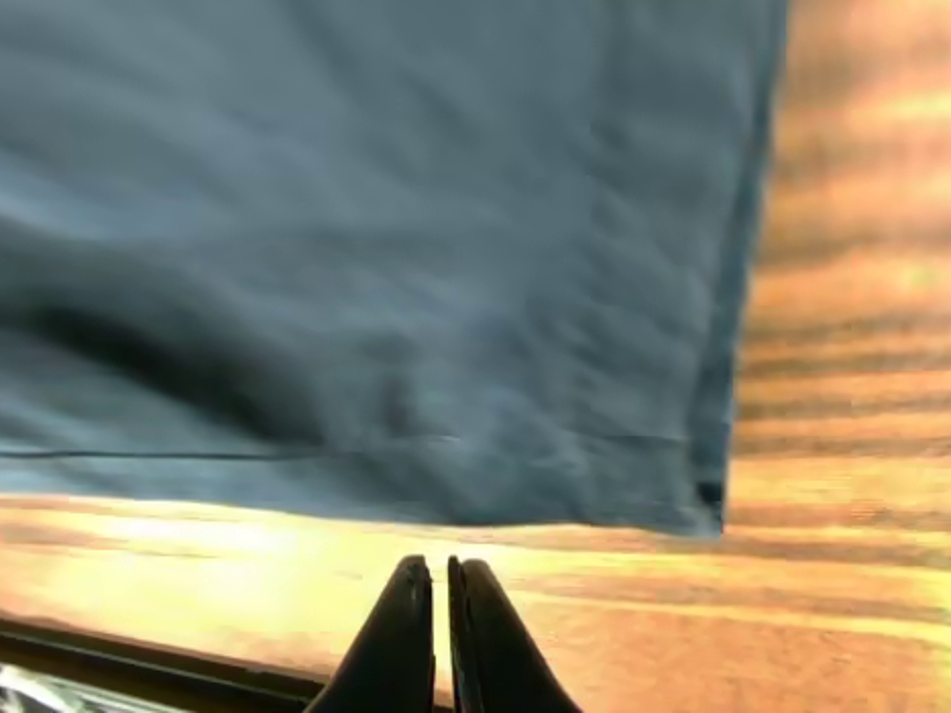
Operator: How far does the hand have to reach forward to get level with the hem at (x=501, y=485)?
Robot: roughly 0.7 inches
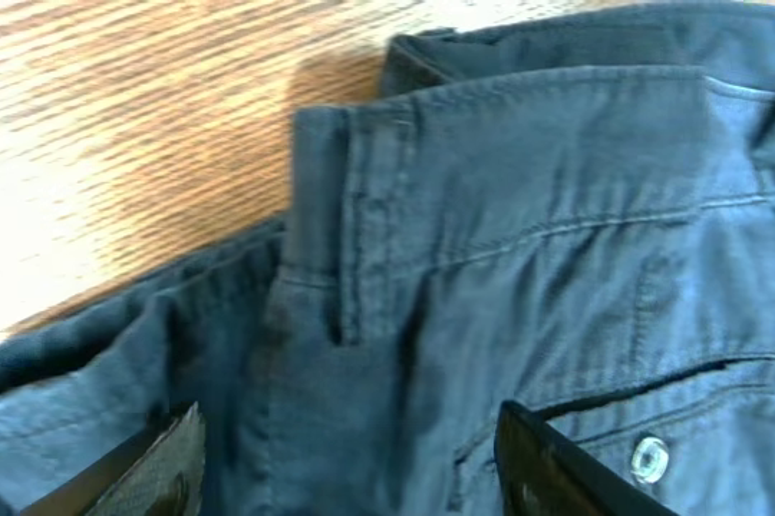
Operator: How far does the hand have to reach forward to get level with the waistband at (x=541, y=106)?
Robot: roughly 1.5 inches
